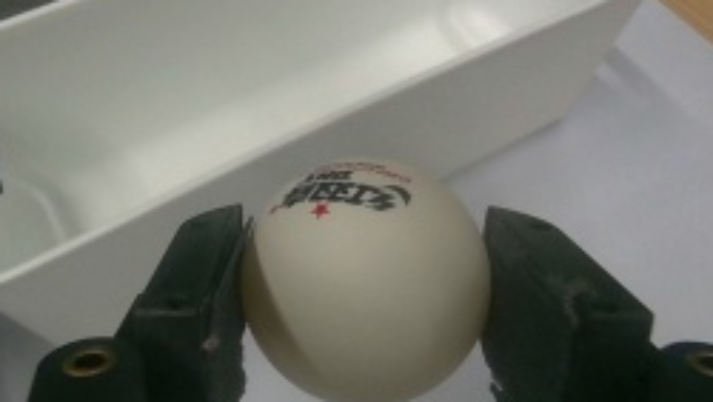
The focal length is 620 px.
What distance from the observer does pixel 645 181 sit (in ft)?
1.01

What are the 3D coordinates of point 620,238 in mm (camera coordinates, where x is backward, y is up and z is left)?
(-290, -17, -118)

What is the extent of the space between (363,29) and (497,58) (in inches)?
4.74

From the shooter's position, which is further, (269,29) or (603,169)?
(603,169)

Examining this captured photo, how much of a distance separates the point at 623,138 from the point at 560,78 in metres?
0.07

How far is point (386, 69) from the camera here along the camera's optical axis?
328 millimetres

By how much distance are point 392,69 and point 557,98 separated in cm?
8.6

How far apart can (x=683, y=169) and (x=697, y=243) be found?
40 mm

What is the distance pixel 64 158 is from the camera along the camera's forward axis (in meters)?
0.27

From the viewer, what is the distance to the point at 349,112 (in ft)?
0.65

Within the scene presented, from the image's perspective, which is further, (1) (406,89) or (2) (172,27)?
(2) (172,27)

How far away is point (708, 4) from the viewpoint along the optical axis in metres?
0.40

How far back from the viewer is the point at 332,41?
0.32 metres

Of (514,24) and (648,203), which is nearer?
(648,203)

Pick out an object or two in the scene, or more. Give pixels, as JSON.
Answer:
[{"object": "white ball", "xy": [363, 283]}]

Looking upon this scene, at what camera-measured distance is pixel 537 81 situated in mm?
256

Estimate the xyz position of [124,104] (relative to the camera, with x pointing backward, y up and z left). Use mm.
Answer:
(-266, 43, 102)

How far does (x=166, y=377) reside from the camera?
0.07m
